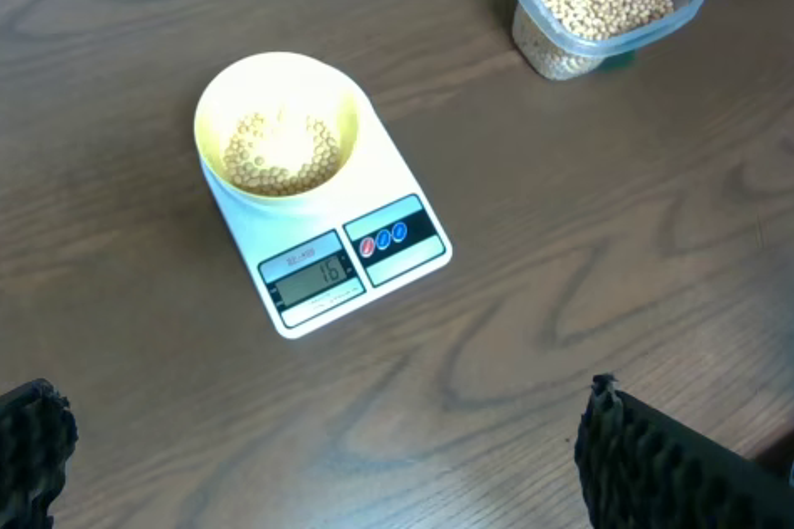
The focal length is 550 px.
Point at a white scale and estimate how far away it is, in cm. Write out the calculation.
Pixel: (339, 243)
Edges: (248, 57), (371, 302)
Apparent size = sqrt((371 - 248)**2 + (302 - 57)**2) = 274 px
Real size ~ 20.6 cm
Distance = focal length * real size / apparent size = 550 * 20.6 / 274 = 41.4 cm
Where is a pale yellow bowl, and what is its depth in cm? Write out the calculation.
Pixel: (277, 82)
Edges: (199, 102), (351, 152)
Apparent size = sqrt((351 - 199)**2 + (152 - 102)**2) = 160 px
Real size ~ 11.8 cm
Distance = focal length * real size / apparent size = 550 * 11.8 / 160 = 40.6 cm
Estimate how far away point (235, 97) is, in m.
0.421
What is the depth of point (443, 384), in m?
0.409
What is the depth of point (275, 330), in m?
0.417
